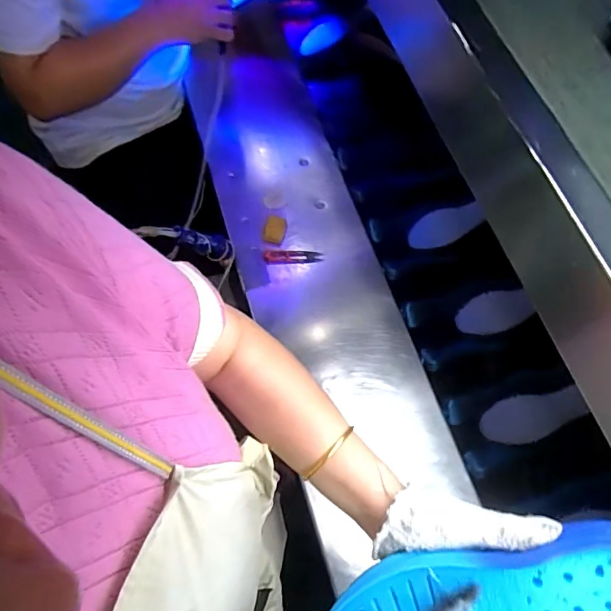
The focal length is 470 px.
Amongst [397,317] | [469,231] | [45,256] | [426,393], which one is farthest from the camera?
[469,231]

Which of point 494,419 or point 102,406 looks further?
point 494,419

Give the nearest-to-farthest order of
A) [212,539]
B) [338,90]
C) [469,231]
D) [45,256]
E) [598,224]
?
[45,256] < [212,539] < [598,224] < [469,231] < [338,90]

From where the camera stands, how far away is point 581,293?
0.832 metres

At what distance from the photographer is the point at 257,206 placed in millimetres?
913

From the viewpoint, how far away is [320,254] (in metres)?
0.861

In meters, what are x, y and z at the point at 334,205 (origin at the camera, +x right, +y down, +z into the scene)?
(0.061, -0.186, 0.924)

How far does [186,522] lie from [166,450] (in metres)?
0.043

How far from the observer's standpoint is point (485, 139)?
0.816 m

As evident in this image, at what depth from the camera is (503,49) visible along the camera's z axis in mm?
454

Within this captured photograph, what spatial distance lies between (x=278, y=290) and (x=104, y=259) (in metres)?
0.586

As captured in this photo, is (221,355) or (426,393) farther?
(426,393)

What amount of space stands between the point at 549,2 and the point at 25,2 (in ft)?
2.455

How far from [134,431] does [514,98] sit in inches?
15.76

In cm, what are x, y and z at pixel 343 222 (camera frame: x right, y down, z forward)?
(7.6, -15.3, 91.1)

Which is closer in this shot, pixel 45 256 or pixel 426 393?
pixel 45 256

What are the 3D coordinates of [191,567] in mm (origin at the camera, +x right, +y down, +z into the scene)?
(-63, 147, 257)

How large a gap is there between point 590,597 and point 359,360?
498 mm

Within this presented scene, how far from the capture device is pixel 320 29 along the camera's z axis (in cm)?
121.2

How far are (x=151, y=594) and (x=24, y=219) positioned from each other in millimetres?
185

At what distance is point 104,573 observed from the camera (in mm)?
230

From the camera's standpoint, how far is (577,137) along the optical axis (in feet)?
1.337

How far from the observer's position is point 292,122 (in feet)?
3.528
